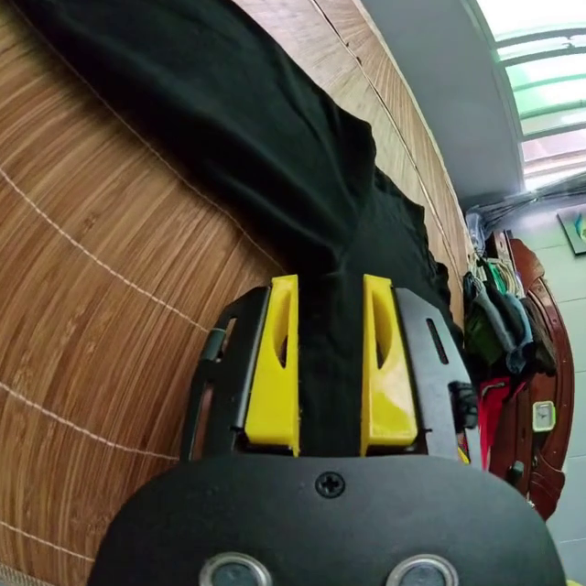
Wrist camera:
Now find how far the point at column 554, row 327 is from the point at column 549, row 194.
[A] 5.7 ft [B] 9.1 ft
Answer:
A
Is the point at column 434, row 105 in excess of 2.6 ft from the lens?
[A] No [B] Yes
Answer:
B
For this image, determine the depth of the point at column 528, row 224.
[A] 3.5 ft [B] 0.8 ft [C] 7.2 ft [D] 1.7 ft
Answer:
C
